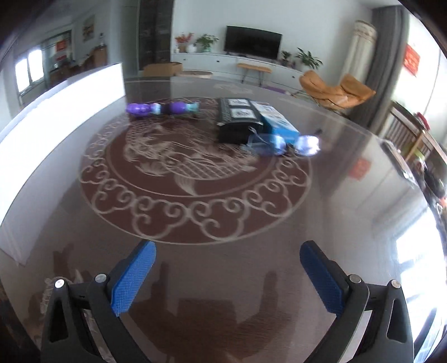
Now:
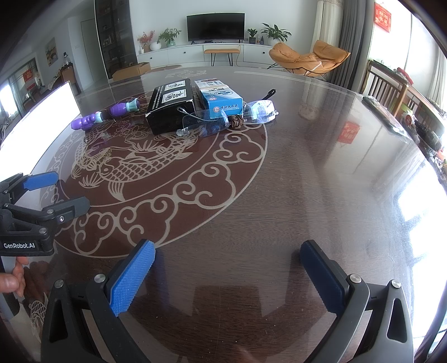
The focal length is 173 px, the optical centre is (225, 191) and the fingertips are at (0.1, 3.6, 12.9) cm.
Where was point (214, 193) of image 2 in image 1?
[276, 205]
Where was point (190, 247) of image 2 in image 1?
[261, 243]
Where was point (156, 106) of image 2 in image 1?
[227, 118]
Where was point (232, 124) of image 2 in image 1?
[286, 151]
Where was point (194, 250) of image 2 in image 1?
[264, 246]
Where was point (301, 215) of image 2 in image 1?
[330, 233]
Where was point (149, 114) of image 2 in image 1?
[223, 125]
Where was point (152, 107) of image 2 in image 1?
[222, 118]
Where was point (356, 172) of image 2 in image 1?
[359, 208]
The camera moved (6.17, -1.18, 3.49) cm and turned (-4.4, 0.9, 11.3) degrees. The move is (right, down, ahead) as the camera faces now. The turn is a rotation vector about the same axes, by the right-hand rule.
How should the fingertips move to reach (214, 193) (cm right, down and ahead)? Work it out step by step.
Same point in image 1: (276, 205)
Lens distortion: small
Corrected for the turn = (276, 205) rotated by (4.4, -0.9, -11.3) degrees = (273, 182)
Shift in x = 273 - 214 = 59 px
Pixels from centre = 273 - 225 = 48 px
Depth = (focal length × move right - pixels from centre × move ahead) / shift = (173 × 6.17 - 48 × 3.49) / 59 = (1067.41 - 167.52) / 59 = 899.89 / 59 = 15.3 cm
Right of the camera = (x - centre x) × depth / focal length = (214 - 225) × 15.3 / 173 = -1.0 cm
Down from the camera = (y - centre y) × depth / focal length = (193 - 191) × 15.3 / 173 = 0.2 cm
Offset = (right, down, depth) - fingertips = (-1.0, 0.2, 15.3) - (0.1, 3.6, 12.9) = (-1.1, -3.4, 2.4) cm
Is that point where the fingertips would close? no
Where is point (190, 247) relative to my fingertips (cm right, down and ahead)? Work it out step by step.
Same point in image 1: (261, 243)
Lens distortion: small
Corrected for the turn = (261, 243) rotated by (4.4, -0.9, -11.3) degrees = (266, 221)
Shift in x = 266 - 190 = 76 px
Pixels from centre = 266 - 225 = 41 px
Depth = (focal length × move right - pixels from centre × move ahead) / shift = (173 × 6.17 - 41 × 3.49) / 76 = (1067.41 - 143.09) / 76 = 924.32 / 76 = 12.2 cm
Right of the camera ≈ -2.7 cm
Down from the camera ≈ 4.2 cm
Offset = (right, down, depth) - fingertips = (-2.7, 4.2, 12.2) - (0.1, 3.6, 12.9) = (-2.8, 0.6, -0.7) cm
Is that point where the fingertips would close? maybe
